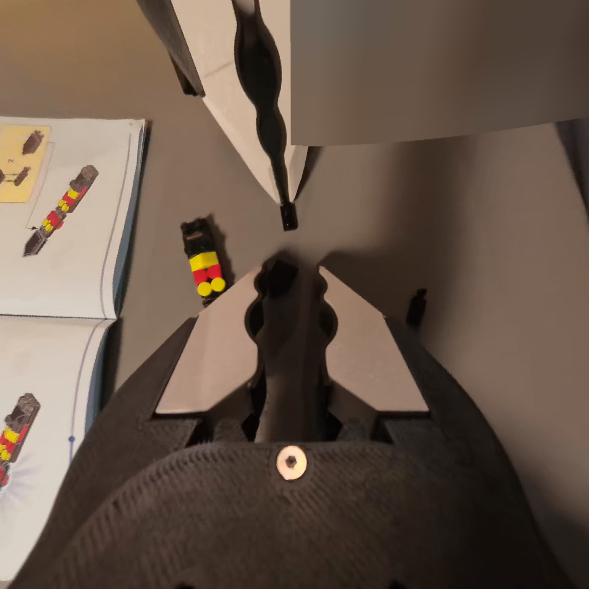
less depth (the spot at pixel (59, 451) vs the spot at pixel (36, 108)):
spot at pixel (59, 451)
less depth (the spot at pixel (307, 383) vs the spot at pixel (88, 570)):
spot at pixel (88, 570)
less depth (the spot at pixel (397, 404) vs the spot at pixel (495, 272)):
spot at pixel (397, 404)
